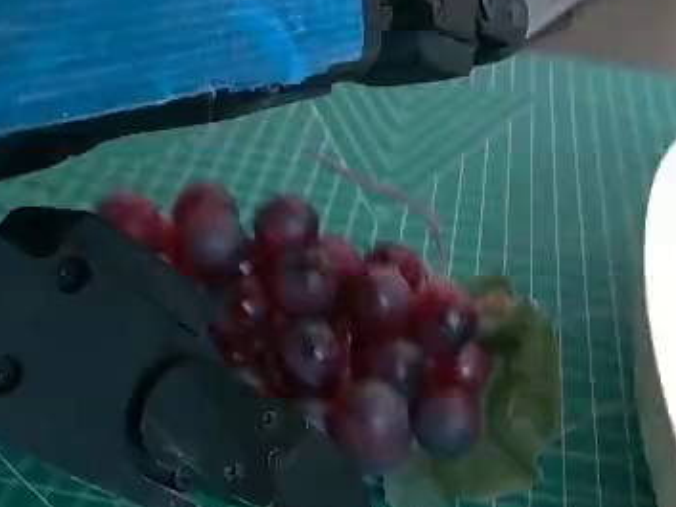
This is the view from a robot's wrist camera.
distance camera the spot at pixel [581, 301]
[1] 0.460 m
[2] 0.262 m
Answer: 2
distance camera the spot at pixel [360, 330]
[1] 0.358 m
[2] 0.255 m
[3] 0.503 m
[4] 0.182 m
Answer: 4
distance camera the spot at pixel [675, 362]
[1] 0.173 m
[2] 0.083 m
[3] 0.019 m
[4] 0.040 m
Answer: 1
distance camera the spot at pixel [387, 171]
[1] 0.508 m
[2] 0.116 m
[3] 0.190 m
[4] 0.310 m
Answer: 4
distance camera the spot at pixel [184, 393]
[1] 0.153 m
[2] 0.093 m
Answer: 2
